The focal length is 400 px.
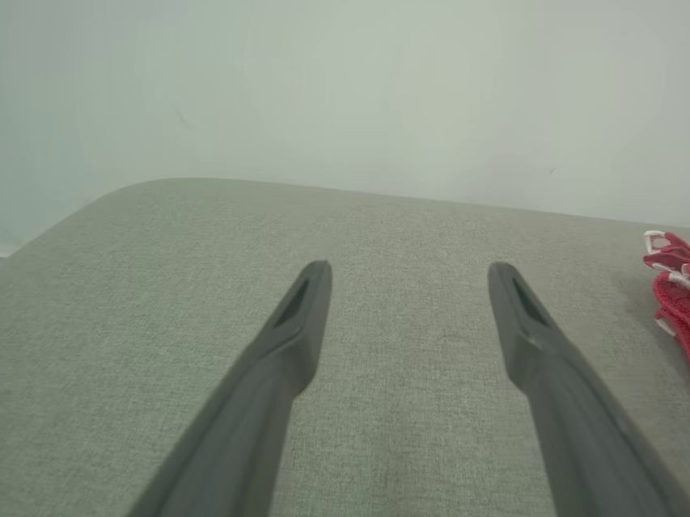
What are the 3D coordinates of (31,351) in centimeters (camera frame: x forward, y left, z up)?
(25.5, 19.1, -5.7)

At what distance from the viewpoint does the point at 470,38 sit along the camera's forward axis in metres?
0.530

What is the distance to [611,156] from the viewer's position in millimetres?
577

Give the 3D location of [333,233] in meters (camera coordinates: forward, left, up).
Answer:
(0.365, 0.009, 0.024)

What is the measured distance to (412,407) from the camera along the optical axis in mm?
213

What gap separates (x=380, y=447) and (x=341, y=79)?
0.529 m

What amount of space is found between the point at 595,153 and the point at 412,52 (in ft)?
1.088

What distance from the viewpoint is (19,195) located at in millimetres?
748

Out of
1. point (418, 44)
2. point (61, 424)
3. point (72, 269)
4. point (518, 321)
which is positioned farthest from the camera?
point (418, 44)

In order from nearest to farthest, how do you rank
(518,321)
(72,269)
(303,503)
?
(518,321)
(303,503)
(72,269)

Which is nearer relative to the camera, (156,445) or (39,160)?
(156,445)

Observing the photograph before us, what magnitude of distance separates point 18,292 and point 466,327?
12.90 inches

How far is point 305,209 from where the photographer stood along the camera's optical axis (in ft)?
1.344

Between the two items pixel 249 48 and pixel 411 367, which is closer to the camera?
pixel 411 367

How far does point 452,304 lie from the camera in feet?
0.913

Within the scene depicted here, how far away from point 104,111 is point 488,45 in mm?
597

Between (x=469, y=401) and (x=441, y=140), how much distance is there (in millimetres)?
481

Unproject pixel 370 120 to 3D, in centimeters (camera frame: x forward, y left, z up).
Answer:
(60.5, -4.1, 21.4)

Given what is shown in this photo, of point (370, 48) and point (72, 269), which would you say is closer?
point (72, 269)

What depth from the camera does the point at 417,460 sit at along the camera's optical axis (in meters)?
0.191

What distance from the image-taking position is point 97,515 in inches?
6.91

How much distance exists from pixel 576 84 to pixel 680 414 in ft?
1.667

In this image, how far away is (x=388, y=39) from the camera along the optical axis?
54.7 cm
